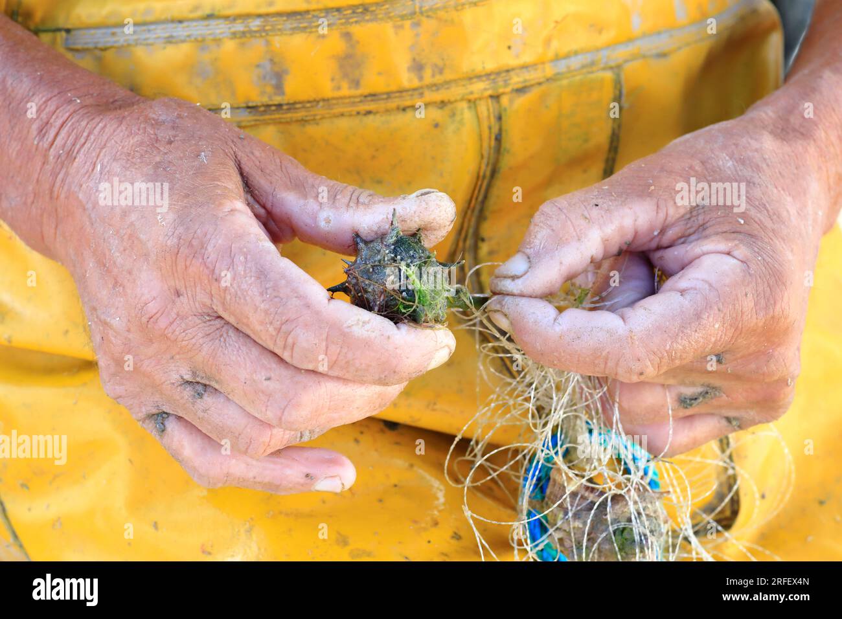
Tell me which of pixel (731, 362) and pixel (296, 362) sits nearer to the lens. pixel (296, 362)
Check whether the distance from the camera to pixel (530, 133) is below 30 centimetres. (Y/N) N
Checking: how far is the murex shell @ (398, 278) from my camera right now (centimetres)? 45.1
